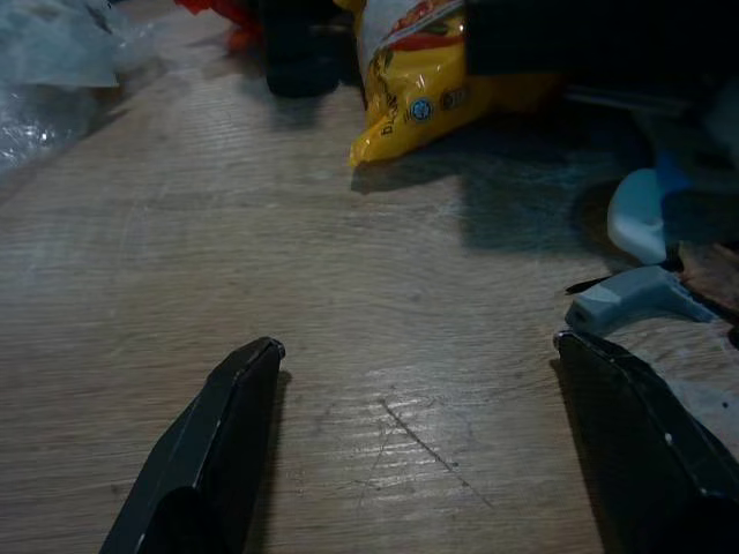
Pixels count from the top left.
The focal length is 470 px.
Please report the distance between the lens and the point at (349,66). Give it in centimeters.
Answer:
20.0 centimeters
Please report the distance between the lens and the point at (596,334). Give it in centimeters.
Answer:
11.8 centimeters
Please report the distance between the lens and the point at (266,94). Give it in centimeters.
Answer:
19.9 centimeters
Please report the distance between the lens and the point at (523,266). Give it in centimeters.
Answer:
13.1 centimeters
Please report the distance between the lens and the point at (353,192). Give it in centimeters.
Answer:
15.5 centimeters
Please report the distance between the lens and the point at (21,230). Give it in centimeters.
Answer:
15.8 centimeters
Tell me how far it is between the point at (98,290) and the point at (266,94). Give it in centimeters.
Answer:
10.8 centimeters
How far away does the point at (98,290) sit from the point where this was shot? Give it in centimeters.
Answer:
13.8 centimeters
